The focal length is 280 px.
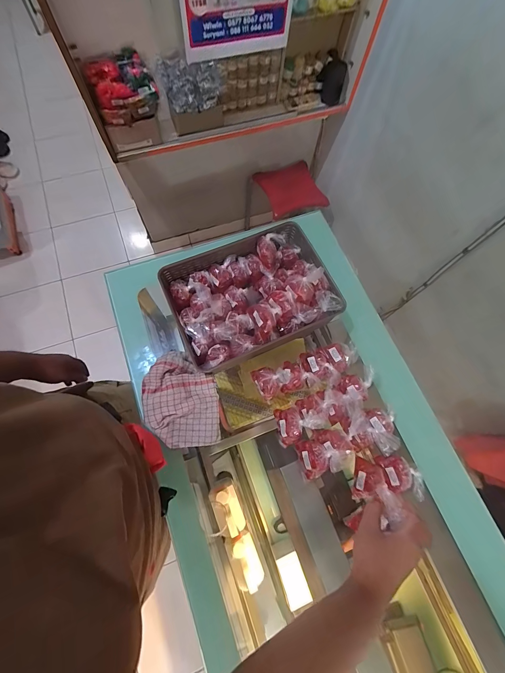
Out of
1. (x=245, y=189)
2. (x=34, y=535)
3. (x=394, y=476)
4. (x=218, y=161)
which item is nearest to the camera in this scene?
(x=34, y=535)

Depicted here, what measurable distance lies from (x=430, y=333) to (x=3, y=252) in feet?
7.36

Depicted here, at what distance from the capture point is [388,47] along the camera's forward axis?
36.58 inches

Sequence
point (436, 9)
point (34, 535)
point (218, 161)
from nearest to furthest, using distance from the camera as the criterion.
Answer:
point (34, 535) → point (436, 9) → point (218, 161)

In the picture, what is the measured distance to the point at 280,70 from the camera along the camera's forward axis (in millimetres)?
1023

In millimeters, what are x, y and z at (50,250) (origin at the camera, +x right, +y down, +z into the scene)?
(-1186, -506, 1651)

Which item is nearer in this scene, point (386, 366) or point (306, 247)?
point (306, 247)

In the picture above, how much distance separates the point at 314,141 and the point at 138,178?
0.88 meters

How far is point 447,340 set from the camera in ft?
3.46

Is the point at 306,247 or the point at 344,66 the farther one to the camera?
the point at 344,66

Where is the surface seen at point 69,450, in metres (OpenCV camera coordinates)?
(-0.197, 0.123, 0.303)

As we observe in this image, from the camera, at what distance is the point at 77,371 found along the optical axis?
0.66m

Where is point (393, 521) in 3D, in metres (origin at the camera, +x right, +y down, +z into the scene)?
(0.227, 0.297, 0.453)

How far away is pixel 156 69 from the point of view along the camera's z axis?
3.117ft

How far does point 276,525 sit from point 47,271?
68.26 inches

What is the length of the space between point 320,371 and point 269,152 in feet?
4.13

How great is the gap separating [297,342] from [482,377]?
2.245 ft

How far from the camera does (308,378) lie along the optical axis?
1.914 feet

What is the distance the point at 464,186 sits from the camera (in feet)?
2.72

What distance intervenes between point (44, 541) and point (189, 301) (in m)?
0.47

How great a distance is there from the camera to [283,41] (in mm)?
878

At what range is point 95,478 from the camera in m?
0.31
